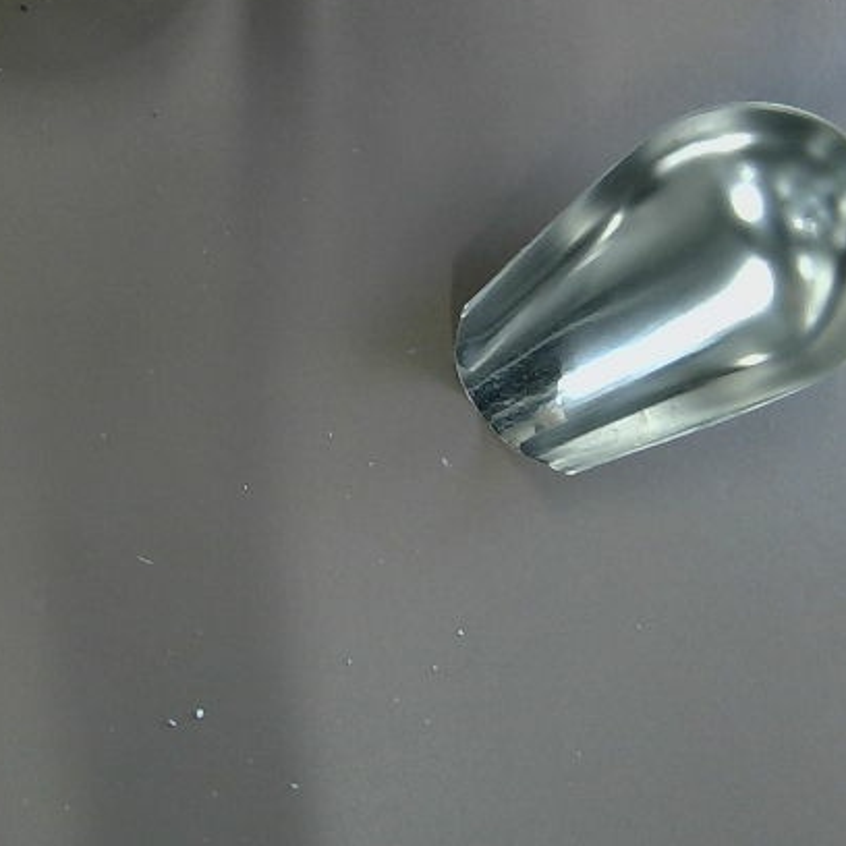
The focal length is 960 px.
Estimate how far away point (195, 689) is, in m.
0.360
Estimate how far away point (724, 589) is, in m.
0.349
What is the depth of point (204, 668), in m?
0.360
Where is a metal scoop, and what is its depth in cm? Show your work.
Position in the image: (674, 289)
Edges: (673, 125), (777, 401)
Size in pixels = √((777 − 673)² + (401 − 125)²) = 295 px
Actual size ≈ 9.9 cm
Distance = focal length × actual size / size in pixels = 960 × 9.9 / 295 = 32.2 cm
